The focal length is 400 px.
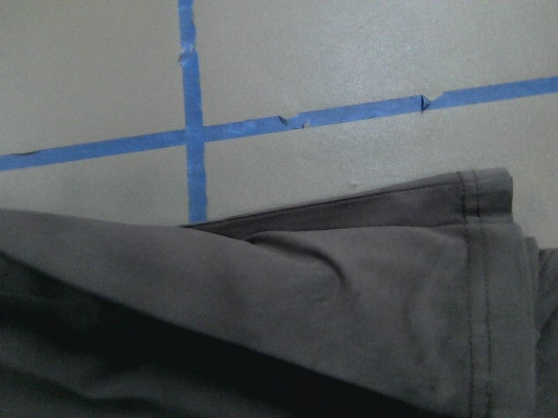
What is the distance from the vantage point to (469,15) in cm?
23.8

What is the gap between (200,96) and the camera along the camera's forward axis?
9.04 inches

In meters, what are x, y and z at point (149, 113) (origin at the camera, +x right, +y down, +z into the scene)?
(-0.074, -0.053, 0.227)

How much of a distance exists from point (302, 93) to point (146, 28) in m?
0.11

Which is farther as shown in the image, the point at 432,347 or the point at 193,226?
the point at 193,226

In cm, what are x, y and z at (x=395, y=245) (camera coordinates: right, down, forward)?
(5.0, 1.6, 17.6)

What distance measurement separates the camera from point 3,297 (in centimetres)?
17.6

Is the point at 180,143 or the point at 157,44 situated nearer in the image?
the point at 180,143

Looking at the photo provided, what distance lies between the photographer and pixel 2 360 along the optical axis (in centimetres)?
17.3

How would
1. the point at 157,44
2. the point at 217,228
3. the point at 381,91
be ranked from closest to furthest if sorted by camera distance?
the point at 217,228 < the point at 381,91 < the point at 157,44

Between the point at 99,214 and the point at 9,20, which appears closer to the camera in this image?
the point at 99,214

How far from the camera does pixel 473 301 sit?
0.16m

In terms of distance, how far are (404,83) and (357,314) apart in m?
0.13

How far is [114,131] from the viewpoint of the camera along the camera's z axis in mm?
225

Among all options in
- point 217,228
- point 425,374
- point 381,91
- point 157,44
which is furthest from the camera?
point 157,44

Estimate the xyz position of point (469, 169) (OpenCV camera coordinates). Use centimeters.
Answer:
(9.6, -1.9, 20.3)

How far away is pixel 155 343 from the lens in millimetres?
169

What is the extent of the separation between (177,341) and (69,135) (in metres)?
0.14

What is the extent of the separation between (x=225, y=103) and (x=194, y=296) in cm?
11.4

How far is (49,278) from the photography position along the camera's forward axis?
0.18 metres

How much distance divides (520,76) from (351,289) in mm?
158

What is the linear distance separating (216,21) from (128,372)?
20.2cm

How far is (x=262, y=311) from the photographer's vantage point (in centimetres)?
15.8
